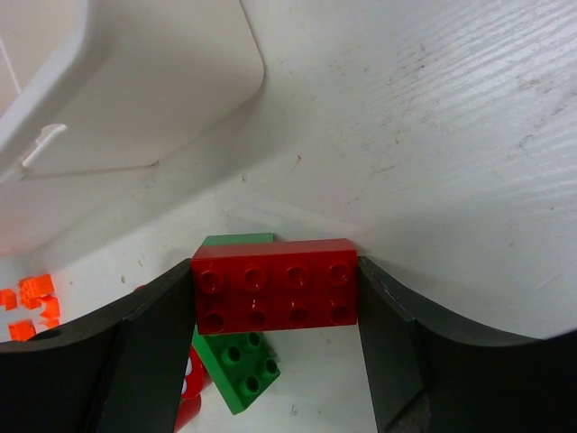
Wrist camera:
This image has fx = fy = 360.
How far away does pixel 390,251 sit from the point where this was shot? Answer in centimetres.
It's about 14.8 cm away.

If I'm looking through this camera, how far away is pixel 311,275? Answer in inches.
5.2 in, roughly.

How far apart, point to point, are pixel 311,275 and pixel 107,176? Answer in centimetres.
~12.3 cm

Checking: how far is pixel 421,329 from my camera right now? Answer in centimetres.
Maybe 7.4 cm.

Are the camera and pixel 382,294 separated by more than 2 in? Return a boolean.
true

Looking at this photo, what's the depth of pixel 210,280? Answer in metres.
0.132 m from the camera.

